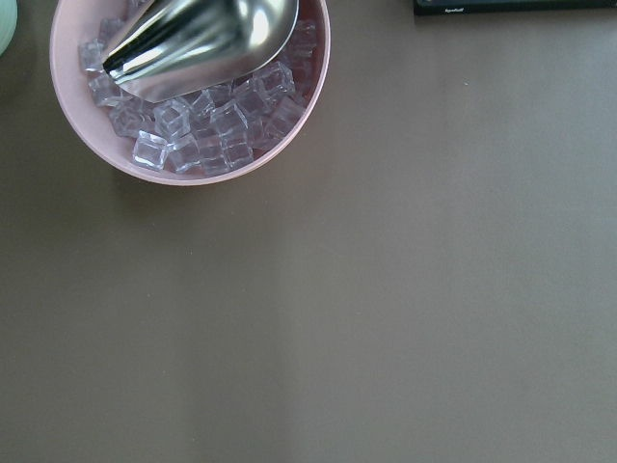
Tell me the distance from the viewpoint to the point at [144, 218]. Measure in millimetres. 414 mm
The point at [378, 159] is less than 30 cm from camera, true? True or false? False
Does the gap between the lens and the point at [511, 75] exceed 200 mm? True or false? True
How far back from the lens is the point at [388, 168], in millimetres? 408 mm
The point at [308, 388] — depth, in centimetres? 40.2 cm
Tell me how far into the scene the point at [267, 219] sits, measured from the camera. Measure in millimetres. 410 mm
